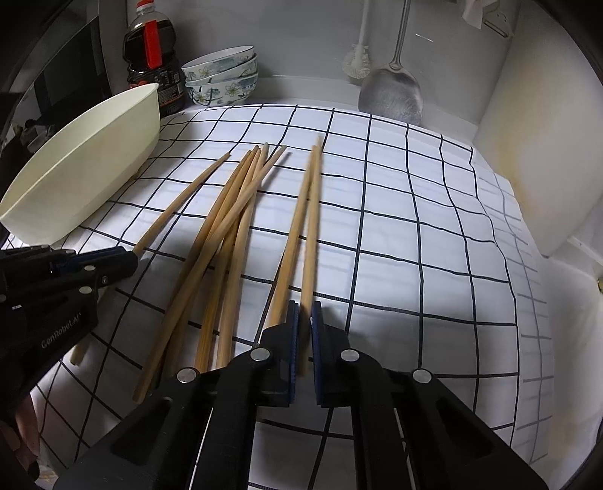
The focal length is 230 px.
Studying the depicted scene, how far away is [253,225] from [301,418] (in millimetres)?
130

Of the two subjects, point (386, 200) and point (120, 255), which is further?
point (386, 200)

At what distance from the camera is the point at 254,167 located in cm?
19.9

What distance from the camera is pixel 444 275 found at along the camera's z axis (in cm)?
14.7

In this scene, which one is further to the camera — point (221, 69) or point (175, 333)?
point (221, 69)

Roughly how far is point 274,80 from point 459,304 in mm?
423

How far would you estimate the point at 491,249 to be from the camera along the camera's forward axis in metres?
0.158

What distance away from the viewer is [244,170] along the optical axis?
0.196 m

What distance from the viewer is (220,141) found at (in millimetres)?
235

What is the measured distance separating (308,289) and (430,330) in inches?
3.25

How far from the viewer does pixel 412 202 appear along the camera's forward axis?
0.188m

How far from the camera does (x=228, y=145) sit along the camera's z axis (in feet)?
0.757

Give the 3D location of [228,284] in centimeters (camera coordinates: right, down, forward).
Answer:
(-4.5, 1.6, 13.4)

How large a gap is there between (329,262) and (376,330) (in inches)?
2.09

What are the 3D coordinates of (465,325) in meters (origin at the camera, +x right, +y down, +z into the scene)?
(0.111, 0.047, 0.125)

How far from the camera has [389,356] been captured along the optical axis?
117 millimetres

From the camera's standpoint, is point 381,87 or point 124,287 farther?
point 381,87
